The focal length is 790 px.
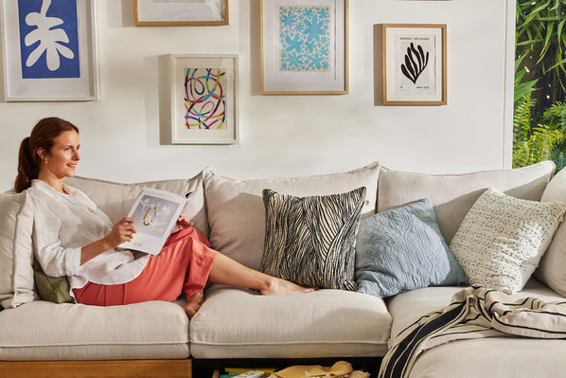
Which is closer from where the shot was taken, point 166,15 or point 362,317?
point 362,317

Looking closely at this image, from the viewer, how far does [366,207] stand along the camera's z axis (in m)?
3.49

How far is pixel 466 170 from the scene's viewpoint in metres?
4.00

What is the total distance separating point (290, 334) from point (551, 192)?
1319 mm

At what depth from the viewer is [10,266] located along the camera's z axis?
9.86ft

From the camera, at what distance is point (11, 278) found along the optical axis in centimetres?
301

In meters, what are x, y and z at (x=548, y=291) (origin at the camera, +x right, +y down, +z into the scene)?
(1.06, 0.41, 3.11)

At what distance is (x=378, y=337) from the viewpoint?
9.23 ft

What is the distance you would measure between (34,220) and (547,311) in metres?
1.92

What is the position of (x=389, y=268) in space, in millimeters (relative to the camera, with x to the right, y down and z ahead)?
(430, 321, 3164)

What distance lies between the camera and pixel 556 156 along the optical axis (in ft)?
13.5

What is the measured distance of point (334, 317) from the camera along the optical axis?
284 cm

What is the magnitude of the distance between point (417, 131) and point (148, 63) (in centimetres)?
139

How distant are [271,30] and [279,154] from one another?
0.61 m

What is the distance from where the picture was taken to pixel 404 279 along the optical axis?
10.4 feet

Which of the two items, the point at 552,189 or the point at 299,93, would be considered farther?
the point at 299,93

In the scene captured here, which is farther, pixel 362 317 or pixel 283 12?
pixel 283 12

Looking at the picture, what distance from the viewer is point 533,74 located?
4053 millimetres

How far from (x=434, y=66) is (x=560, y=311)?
1.74m

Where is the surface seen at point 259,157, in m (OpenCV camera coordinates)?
(-0.12, -0.16, 4.01)

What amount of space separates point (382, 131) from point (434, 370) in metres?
1.89
